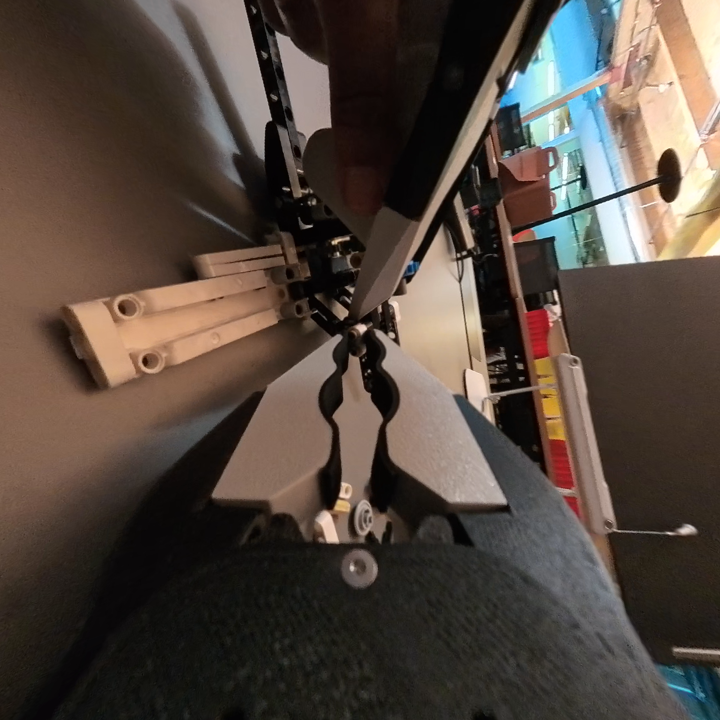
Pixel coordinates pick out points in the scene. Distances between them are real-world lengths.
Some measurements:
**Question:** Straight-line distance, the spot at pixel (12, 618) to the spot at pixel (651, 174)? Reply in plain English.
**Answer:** A string stretched from the spot at pixel (12, 618) to the spot at pixel (651, 174) would measure 6.87 m.

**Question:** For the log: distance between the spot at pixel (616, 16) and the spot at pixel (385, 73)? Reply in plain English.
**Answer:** A straight line from the spot at pixel (616, 16) to the spot at pixel (385, 73) would be 7.89 m long.

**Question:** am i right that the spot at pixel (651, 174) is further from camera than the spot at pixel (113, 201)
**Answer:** yes

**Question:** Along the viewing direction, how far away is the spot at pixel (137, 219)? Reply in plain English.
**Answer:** In this image, the depth of the spot at pixel (137, 219) is roughly 0.10 m.

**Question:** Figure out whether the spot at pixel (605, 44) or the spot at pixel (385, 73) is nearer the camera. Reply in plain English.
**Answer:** Weighing the spot at pixel (385, 73) against the spot at pixel (605, 44) for camera distance, the nearer is the spot at pixel (385, 73).

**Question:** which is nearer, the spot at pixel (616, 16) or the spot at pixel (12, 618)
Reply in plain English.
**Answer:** Measured from the camera, the closer of the spot at pixel (616, 16) and the spot at pixel (12, 618) is the spot at pixel (12, 618).

